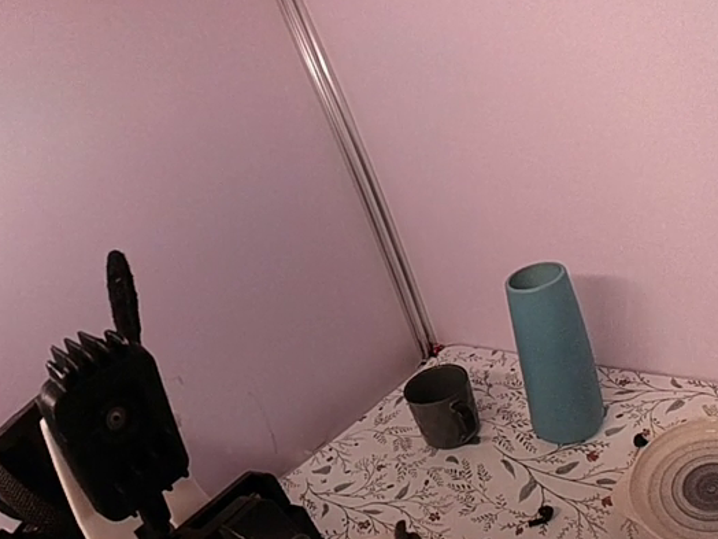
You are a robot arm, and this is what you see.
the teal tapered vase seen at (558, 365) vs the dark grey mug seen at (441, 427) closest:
The teal tapered vase.
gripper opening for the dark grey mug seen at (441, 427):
8 cm.
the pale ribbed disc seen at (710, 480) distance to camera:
36 cm.
